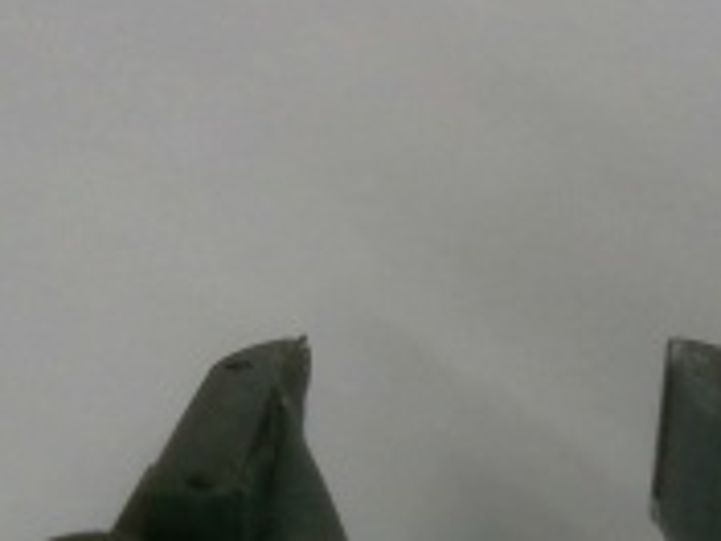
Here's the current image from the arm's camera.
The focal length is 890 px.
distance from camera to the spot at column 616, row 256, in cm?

16.2 cm

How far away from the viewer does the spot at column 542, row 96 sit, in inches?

7.0 in

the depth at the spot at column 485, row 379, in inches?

6.1 in

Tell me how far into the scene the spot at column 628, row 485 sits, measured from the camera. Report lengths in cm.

14.5 cm

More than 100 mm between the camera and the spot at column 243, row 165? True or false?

true

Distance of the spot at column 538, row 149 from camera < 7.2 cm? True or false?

false

